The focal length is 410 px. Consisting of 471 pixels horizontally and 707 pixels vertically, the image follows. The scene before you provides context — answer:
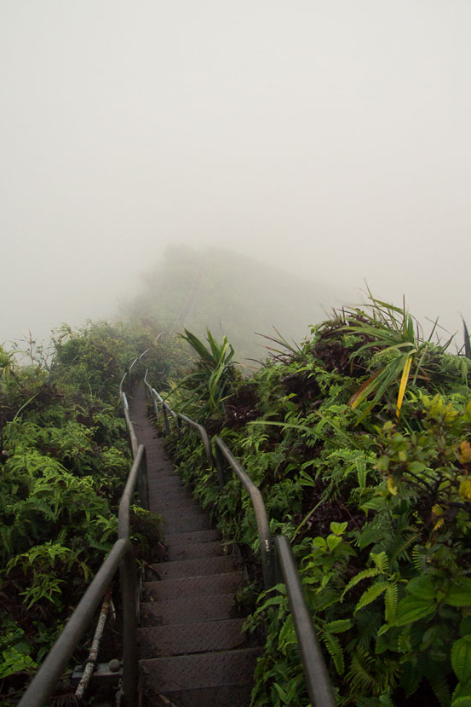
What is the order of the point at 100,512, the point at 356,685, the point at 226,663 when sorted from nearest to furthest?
the point at 356,685 → the point at 226,663 → the point at 100,512

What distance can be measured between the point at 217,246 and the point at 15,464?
186 feet

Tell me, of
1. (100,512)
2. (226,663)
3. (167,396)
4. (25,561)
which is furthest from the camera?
(167,396)

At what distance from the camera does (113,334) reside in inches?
700

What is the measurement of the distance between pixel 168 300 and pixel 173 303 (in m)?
0.68

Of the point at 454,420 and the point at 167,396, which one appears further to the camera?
the point at 167,396

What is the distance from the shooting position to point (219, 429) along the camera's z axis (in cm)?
471

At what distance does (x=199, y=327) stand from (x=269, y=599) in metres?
26.6

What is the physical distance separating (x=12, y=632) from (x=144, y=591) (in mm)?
928

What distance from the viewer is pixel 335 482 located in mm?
2523

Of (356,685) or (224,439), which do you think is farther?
(224,439)

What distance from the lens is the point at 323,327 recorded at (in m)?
4.06

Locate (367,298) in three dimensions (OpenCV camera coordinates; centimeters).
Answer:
(119, -51, 375)

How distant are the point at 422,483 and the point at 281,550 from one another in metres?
0.66

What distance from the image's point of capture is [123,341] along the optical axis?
17120 millimetres

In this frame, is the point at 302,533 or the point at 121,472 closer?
the point at 302,533

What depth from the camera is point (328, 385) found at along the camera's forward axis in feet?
11.4

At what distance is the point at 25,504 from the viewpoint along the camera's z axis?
3.14m

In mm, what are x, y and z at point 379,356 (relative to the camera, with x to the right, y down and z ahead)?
(1113, 21, 3239)

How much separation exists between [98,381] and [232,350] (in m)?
7.91

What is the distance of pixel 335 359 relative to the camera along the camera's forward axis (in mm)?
3670

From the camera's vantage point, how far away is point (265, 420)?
389cm

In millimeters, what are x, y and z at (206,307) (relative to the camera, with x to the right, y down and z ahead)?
(-2306, -3687, 32521)
